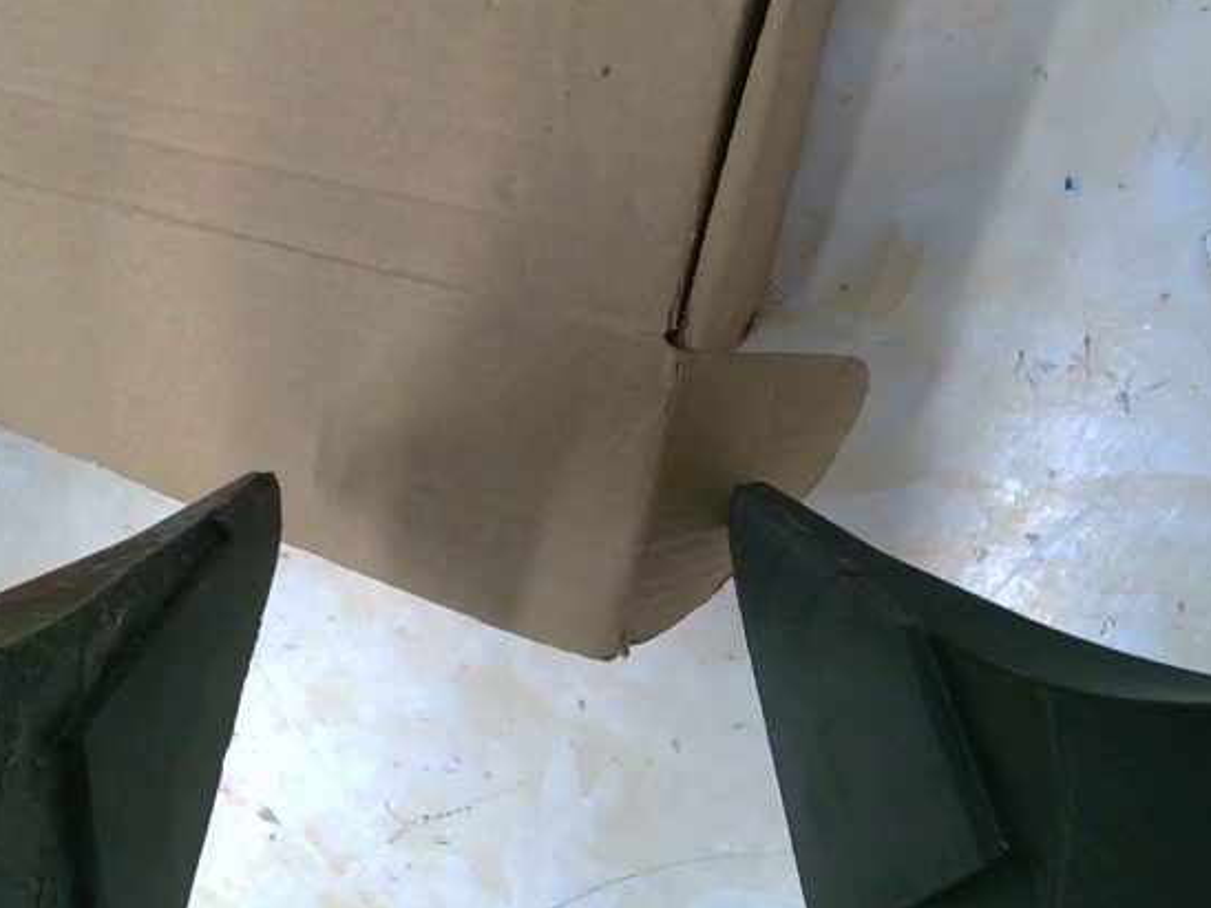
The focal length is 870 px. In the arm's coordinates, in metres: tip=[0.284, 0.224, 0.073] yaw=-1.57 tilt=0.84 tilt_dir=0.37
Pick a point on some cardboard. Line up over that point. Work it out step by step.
Cardboard: at (356, 173)
Spot straight below the gripper: (495, 506)
Error right in the image: about -0.022 m
Error up in the image: about 0.056 m
Image right, in the arm's axes = (cos(yaw), sin(yaw)) = (cos(-1.57), sin(-1.57)) = (0.001, -1.000)
Image up, in the arm's axes = (-sin(yaw), cos(yaw)) = (1.000, 0.001)
Move = error right * image right + error up * image up = -0.022 * (0.001, -1.000) + 0.056 * (1.000, 0.001) = (0.056, 0.022) m
New position = tip + move = (0.284, 0.224) + (0.056, 0.022) = (0.340, 0.246) m
Length of the move = sqrt(0.056^2 + 0.022^2) = 0.060 m
Lined up before the move (within 0.02 m)? 0.060 >= 0.02, so no
